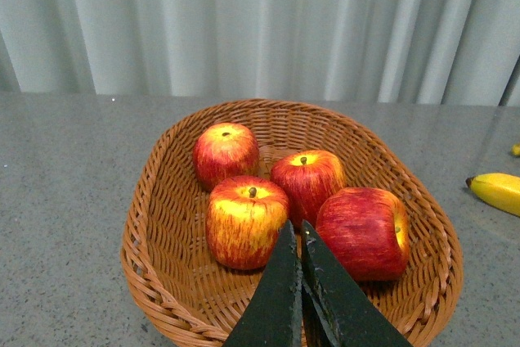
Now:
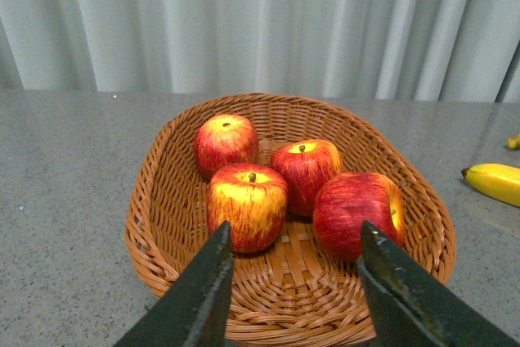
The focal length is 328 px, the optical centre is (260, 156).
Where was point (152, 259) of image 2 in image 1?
[148, 282]
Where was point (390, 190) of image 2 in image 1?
[394, 207]
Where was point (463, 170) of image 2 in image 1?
[468, 180]
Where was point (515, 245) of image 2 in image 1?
out of view
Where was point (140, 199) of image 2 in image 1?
[137, 215]
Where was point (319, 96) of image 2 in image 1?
[320, 99]
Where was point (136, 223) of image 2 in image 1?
[133, 242]
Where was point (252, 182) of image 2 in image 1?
[252, 198]
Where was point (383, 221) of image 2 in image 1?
[387, 241]
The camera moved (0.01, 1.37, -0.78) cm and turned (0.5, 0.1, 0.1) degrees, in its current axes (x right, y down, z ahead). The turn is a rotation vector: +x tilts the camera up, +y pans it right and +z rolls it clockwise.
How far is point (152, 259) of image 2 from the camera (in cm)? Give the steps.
Match in image 1: (148, 282)
Lens distortion: small
With the camera's turn undone = (148, 282) rotated by (-0.5, -0.1, -0.1) degrees = (147, 286)
Parallax in y = 286 - 259 = 27 px
Pixels from centre = 286 - 156 = 130 px
Depth = (focal length × move down - pixels from centre × move ahead) / parallax = (328 × 1.37 - 130 × (-0.78)) / 27 = (449.36 - (-101.4)) / 27 = 550.76 / 27 = 20.4 cm
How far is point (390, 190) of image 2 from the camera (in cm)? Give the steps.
Match in image 1: (394, 207)
Lens distortion: small
With the camera's turn undone = (394, 207) rotated by (-0.5, -0.1, -0.1) degrees = (394, 210)
Parallax in y = 210 - 190 = 20 px
Pixels from centre = 210 - 156 = 54 px
Depth = (focal length × move down - pixels from centre × move ahead) / parallax = (328 × 1.37 - 54 × (-0.78)) / 20 = (449.36 - (-42.12)) / 20 = 491.48 / 20 = 24.6 cm
